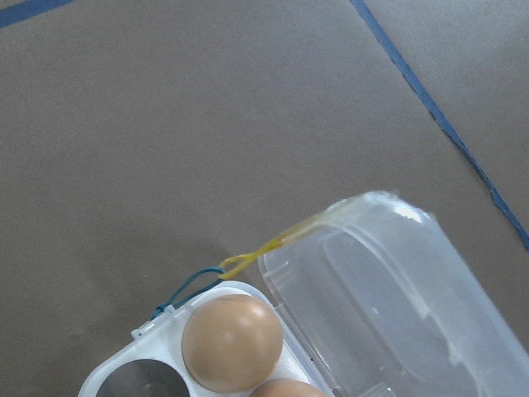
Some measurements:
**Question:** Find the distance between the egg at pixel [233, 337] and the camera. Reply in plain English.
**Answer:** 19.3cm, roughly.

**Question:** Could you tell me the width of the egg at pixel [233, 337]? Reply in plain English.
**Answer:** Something like 4.3cm.

